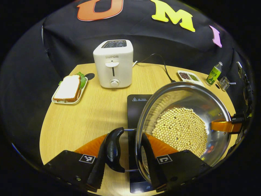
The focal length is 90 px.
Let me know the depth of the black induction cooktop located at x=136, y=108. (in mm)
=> 204
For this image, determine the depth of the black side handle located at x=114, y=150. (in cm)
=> 9.2
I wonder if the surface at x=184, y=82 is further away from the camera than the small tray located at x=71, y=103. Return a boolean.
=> false
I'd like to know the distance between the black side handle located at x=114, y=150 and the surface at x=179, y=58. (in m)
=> 0.685
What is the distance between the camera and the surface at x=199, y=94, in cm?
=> 17.5
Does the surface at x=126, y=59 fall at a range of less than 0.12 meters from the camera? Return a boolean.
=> false
